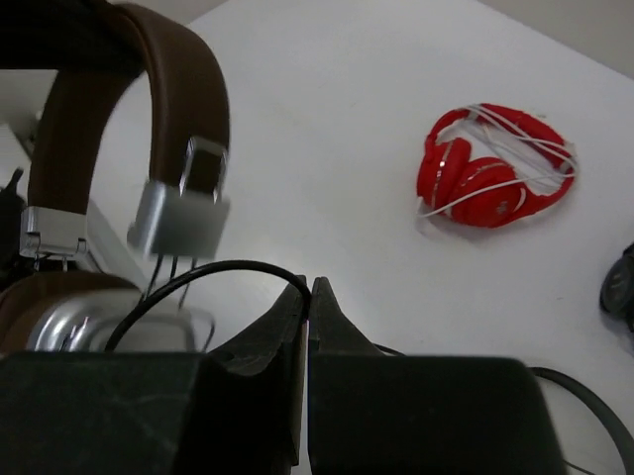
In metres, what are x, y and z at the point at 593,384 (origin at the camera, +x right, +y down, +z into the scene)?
(0.268, 0.150, 0.385)

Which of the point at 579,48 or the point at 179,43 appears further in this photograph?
the point at 579,48

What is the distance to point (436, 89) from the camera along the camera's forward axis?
0.580m

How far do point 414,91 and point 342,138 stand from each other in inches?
5.41

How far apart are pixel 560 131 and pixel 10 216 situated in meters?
0.671

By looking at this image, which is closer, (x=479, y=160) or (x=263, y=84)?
(x=479, y=160)

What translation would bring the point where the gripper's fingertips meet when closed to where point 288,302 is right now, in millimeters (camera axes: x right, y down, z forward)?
(-5, 0, -37)

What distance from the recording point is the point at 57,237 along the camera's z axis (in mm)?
220

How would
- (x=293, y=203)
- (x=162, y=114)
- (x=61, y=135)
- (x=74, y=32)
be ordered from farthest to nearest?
(x=293, y=203) → (x=61, y=135) → (x=74, y=32) → (x=162, y=114)

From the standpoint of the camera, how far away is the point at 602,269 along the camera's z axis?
0.435 m

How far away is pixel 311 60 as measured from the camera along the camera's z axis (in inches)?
24.87

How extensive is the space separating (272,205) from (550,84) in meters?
0.442

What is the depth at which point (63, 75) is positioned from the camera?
20.3 centimetres

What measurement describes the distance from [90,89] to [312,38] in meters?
0.524

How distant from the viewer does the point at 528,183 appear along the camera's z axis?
493 millimetres

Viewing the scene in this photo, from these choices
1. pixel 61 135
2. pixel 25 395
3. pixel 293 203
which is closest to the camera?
pixel 25 395

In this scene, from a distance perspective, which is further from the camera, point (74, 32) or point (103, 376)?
point (74, 32)

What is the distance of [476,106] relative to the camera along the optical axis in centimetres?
51.9

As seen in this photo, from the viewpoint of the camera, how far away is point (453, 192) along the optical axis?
0.428 metres

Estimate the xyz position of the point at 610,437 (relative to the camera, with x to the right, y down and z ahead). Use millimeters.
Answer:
(269, 192, 363)

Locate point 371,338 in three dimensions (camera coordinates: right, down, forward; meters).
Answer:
(0.050, 0.114, 0.425)

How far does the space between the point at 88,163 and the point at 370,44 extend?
53.5 centimetres

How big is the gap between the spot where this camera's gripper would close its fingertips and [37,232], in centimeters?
16.8

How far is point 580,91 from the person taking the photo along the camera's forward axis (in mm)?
554

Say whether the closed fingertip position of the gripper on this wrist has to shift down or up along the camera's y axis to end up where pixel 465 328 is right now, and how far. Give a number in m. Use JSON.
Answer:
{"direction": "down", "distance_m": 0.082}

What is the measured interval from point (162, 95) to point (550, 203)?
443mm

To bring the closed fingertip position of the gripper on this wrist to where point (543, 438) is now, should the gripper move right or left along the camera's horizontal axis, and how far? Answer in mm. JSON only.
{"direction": "right", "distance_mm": 22}
